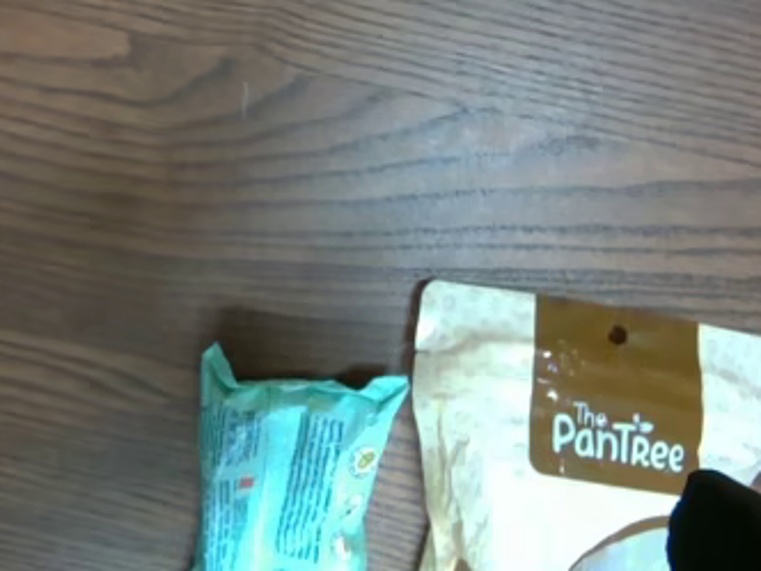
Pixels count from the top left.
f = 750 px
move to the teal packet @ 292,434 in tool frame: 0.7 cm left, 10.8 cm down, 13.9 cm forward
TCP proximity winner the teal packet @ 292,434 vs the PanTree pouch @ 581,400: the teal packet
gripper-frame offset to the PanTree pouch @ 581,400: 10.0 cm right, 10.1 cm down, 15.0 cm forward
